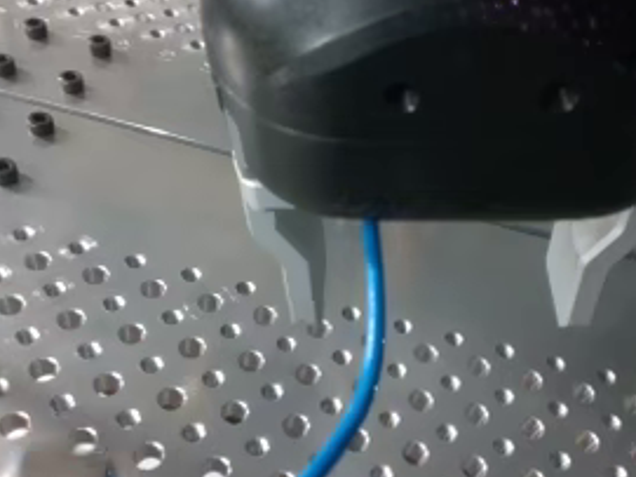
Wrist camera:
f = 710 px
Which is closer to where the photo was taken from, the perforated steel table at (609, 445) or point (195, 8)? the perforated steel table at (609, 445)
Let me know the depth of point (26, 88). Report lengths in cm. 32.1 cm
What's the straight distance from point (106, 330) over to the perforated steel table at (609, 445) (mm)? 176 mm
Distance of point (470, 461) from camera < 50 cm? yes
